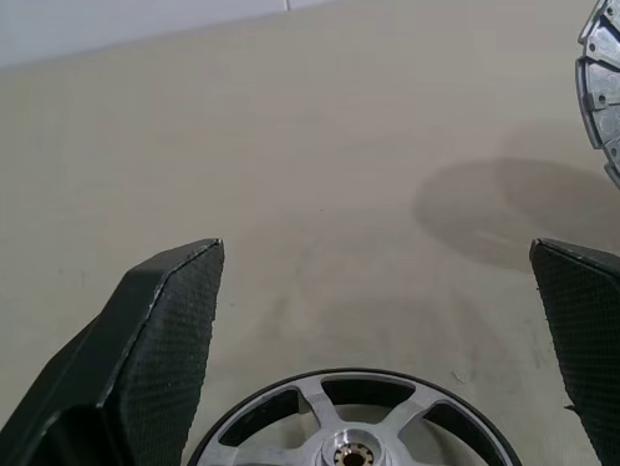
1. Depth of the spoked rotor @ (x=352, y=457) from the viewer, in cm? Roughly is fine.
12 cm
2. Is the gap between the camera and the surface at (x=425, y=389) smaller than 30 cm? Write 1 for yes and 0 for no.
1
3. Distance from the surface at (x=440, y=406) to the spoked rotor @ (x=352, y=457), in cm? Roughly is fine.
3 cm
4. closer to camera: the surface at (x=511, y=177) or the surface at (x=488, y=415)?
the surface at (x=488, y=415)
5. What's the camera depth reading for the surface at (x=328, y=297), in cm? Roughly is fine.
20 cm
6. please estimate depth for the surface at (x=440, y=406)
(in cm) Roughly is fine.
14 cm
